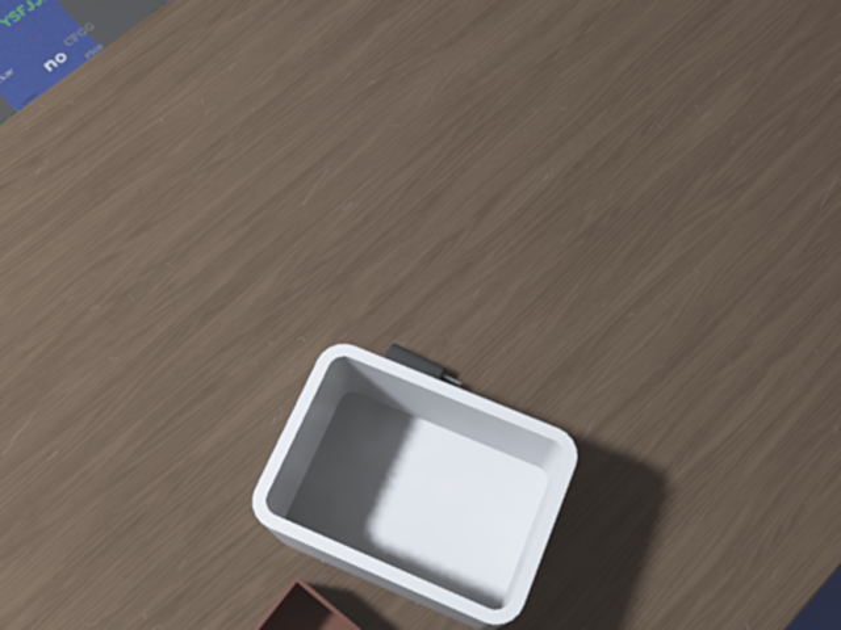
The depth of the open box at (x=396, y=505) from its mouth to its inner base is 88 millimeters.
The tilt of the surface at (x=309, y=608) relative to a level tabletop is 0°.
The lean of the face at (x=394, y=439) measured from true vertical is 90°.
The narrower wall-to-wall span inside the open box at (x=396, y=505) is 113 millimeters.
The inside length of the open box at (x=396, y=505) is 165 millimeters.
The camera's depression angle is 70°.
